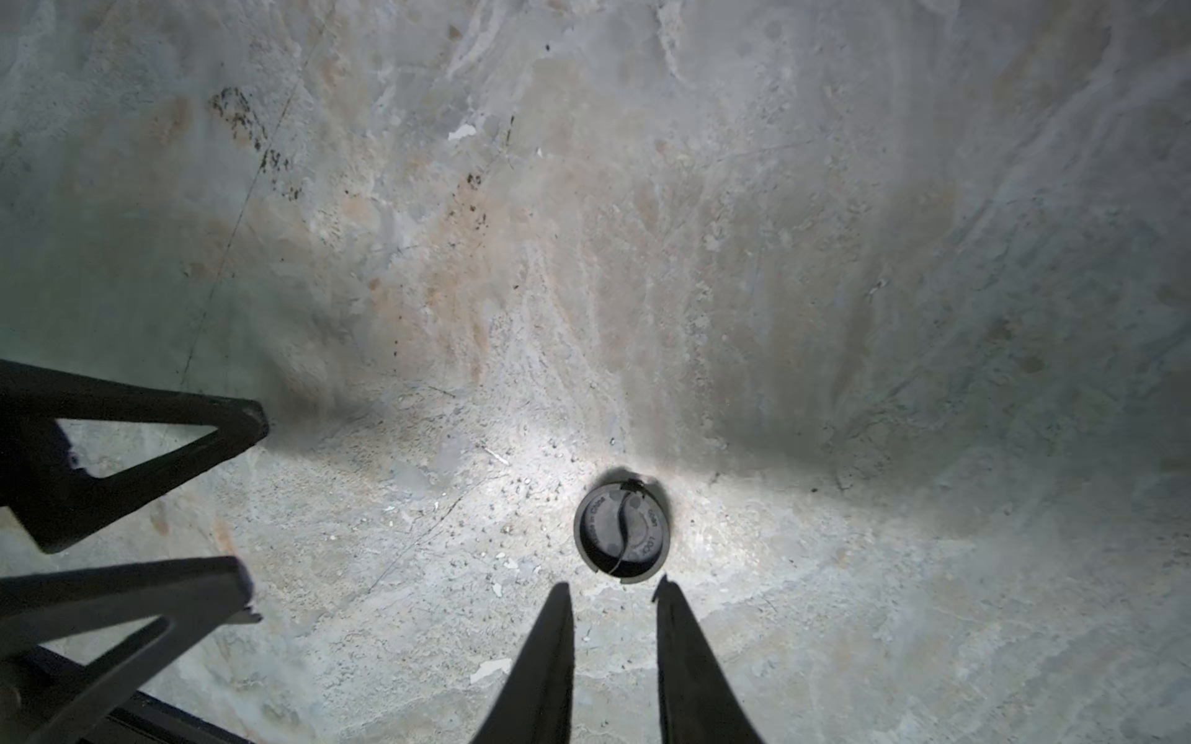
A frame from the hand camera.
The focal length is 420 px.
How broad is the loose black plug (inches)?
~1.5 inches
